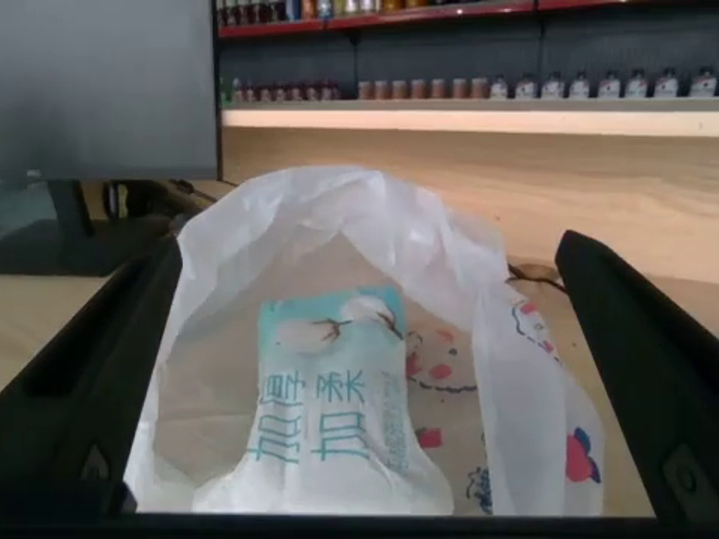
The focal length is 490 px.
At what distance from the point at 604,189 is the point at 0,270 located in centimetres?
71.0

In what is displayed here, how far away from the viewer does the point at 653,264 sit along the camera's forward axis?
1.739 feet

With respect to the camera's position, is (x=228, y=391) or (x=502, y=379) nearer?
(x=502, y=379)

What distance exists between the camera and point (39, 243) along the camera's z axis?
66.2cm

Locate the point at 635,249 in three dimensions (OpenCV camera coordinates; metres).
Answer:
(0.290, -0.021, 0.532)

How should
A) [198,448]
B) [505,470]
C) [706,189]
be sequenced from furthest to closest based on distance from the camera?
[706,189]
[198,448]
[505,470]

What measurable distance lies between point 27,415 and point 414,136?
0.552m

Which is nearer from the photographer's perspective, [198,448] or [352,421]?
[352,421]

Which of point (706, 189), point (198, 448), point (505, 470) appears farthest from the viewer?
point (706, 189)

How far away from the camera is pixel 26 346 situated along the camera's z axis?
434 millimetres

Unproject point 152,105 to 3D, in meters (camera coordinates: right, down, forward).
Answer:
(-0.252, -0.198, 0.581)

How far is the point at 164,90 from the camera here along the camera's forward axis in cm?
57.6

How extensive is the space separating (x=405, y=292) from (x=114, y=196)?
56.7cm

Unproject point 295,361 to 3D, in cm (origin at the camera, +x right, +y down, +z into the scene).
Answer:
(-3.5, 5.0, 26.5)

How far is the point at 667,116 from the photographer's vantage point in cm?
36.9

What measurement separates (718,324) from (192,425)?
0.461 metres

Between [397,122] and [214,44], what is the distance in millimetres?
250

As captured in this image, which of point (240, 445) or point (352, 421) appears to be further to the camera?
point (240, 445)

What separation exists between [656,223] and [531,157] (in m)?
0.141

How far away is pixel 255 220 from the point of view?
1.009 feet

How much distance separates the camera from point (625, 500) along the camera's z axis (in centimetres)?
28.0

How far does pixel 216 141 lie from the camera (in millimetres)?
572

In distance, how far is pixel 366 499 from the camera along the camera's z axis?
19.6cm
